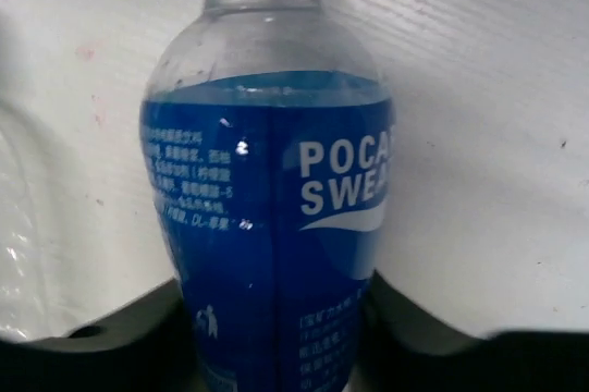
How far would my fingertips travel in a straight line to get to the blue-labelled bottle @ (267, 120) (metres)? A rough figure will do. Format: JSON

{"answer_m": 0.08}

